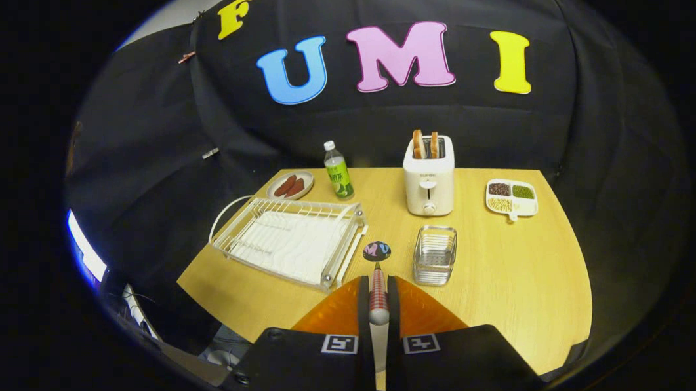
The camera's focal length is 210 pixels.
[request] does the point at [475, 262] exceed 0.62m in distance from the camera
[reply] No
